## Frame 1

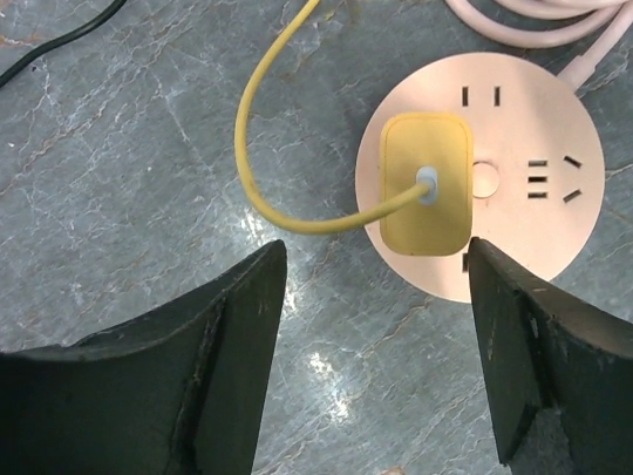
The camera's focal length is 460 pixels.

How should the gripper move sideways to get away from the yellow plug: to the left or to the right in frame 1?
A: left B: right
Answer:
A: left
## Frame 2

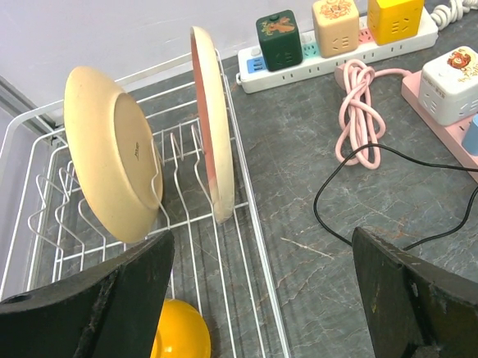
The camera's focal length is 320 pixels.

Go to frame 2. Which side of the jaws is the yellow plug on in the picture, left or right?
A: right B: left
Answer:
A: right
